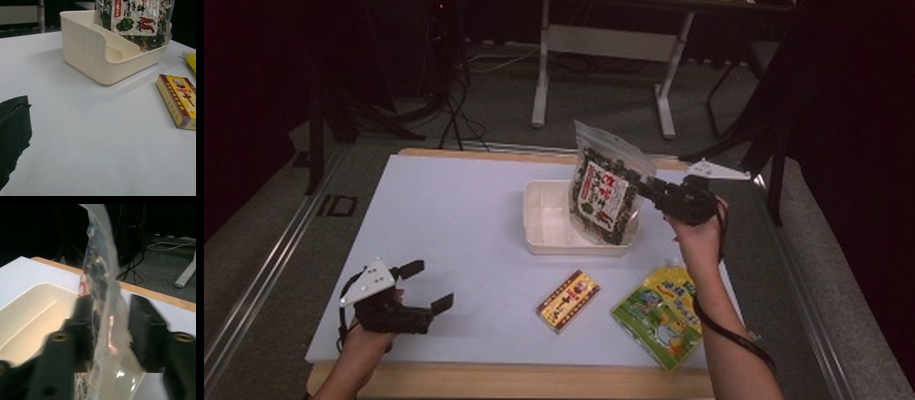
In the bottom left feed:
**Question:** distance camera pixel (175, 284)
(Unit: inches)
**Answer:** Approx. 53.4 inches.

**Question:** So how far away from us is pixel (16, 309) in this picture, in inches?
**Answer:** Approx. 11.7 inches.

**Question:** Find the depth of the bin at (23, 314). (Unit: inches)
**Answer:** Approx. 12.2 inches.

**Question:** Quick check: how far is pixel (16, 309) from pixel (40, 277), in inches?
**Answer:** Approx. 9.4 inches.

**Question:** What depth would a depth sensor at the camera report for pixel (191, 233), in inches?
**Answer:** Approx. 73.2 inches.

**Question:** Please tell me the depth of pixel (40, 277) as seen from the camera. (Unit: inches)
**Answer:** Approx. 20.4 inches.

